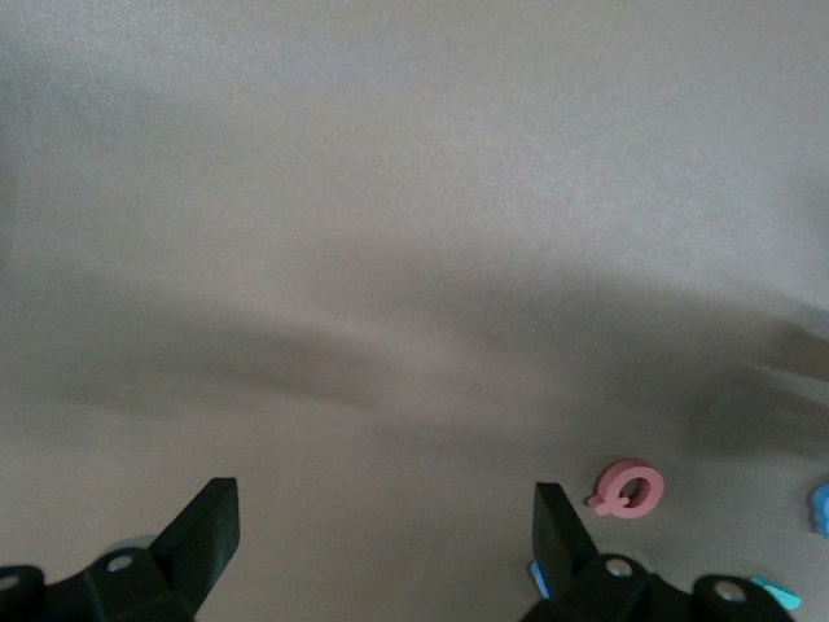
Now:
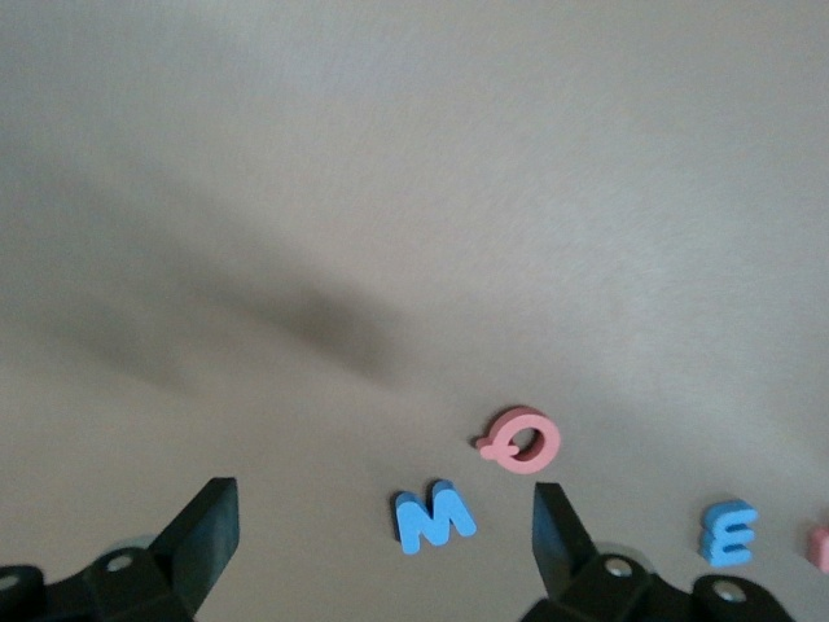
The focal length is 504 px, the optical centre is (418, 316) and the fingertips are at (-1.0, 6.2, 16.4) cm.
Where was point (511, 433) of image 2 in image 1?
[619, 486]
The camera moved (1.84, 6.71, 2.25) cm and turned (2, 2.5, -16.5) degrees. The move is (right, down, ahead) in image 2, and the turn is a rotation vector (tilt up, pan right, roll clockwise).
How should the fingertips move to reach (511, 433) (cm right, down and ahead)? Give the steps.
In image 1: (619, 486)
Lens distortion: small
With the camera's turn undone = (619, 486) rotated by (-2, -2.5, 16.5) degrees = (538, 550)
Parallax in y = 550 − 433 = 117 px
Pixels from centre = 550 − 316 = 234 px
Depth = (focal length × move down − pixels from centre × move ahead) ÷ parallax = (504 × 6.71 − 234 × 2.25) ÷ 117 = (3381.84 − 526.5) ÷ 117 = 2855.34 ÷ 117 = 24.4 cm
Right of the camera = (x − centre x) × depth ÷ focal length = (511 − 418) × 24.4 ÷ 504 = 4.5 cm
Down from the camera = (y − centre y) × depth ÷ focal length = (433 − 316) × 24.4 ÷ 504 = 5.7 cm
Offset = (right, down, depth) − fingertips = (4.5, 5.7, 24.4) − (-1.0, 6.2, 16.4) = (5.5, -0.5, 8.0) cm
Between the fingers? no
